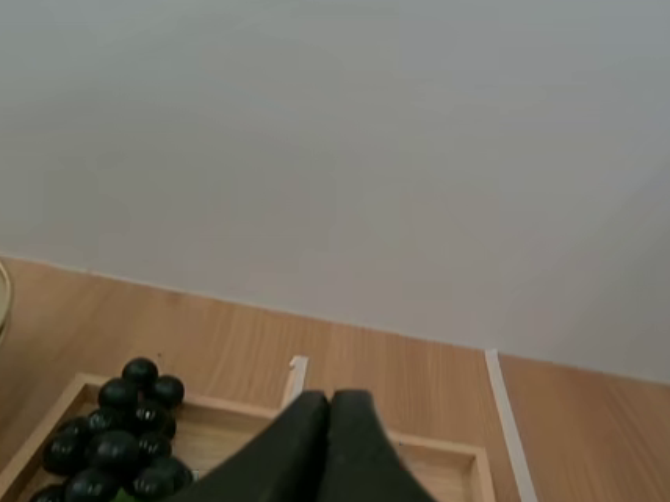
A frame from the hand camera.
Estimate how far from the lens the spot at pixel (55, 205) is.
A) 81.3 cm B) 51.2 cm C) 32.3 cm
B)
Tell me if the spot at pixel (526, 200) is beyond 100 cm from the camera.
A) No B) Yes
A)
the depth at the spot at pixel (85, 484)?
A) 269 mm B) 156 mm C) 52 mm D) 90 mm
A)
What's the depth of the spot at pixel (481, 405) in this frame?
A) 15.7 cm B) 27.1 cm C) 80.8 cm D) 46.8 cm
D)
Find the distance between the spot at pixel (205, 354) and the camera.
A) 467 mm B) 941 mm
A)
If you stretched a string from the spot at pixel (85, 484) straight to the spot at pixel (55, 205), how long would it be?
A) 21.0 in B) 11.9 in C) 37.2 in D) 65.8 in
B)
